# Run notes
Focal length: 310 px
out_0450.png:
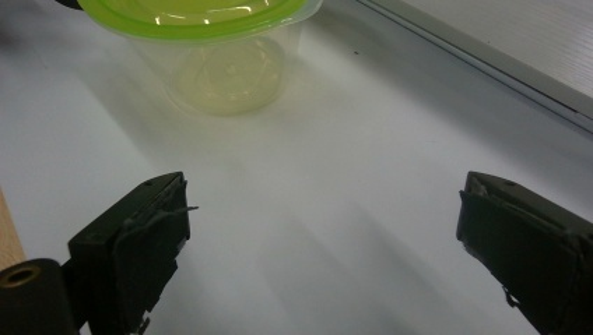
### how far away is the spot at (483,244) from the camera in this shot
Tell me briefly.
8.2 cm or so.

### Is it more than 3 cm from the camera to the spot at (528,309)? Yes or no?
yes

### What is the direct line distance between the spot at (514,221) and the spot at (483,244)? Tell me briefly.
It comes to 1.4 cm.

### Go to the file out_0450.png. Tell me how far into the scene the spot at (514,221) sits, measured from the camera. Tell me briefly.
Estimated at 7.1 cm.

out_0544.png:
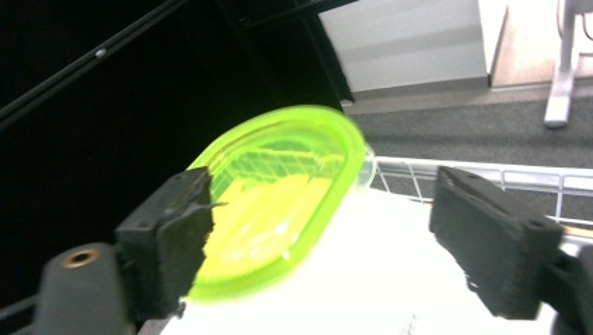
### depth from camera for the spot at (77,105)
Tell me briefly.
I'd estimate 93.6 cm.

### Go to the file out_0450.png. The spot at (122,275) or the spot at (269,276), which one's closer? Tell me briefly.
Going with the spot at (122,275).

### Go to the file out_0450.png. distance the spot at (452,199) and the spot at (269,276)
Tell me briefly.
I'd say 9.0 cm.

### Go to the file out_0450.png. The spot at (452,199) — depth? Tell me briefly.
It's roughly 13.9 cm from the lens.

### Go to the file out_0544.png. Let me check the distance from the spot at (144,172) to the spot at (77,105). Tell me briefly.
About 30.0 cm, straight-line.

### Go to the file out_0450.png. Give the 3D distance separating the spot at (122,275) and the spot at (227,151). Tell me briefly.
About 10.1 cm.

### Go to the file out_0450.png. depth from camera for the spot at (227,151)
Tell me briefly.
Somewhere near 15.7 cm.

